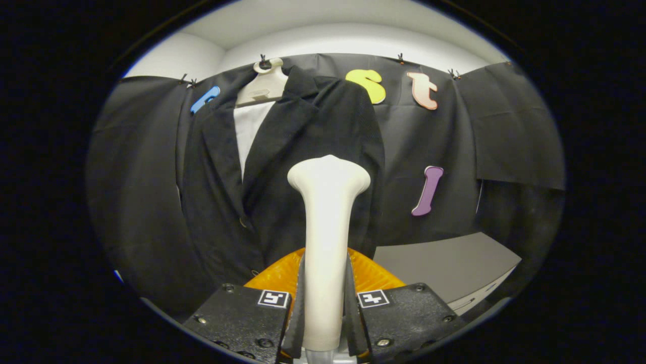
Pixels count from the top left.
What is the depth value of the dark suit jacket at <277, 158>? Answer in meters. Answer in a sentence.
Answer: Seen from the camera, the dark suit jacket at <277, 158> lies at a depth of 0.239 m.
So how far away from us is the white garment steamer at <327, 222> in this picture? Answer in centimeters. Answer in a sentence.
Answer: The white garment steamer at <327, 222> appears at a camera distance of 12.4 cm.
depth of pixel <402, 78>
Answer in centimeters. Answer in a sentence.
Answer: The range from the camera to pixel <402, 78> is 61.1 cm.
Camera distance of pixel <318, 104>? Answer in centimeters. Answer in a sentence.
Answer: From the lens, pixel <318, 104> is about 24.5 cm away.
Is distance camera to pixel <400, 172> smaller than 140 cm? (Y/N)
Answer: Y.
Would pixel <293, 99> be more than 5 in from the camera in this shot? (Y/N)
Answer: Y.
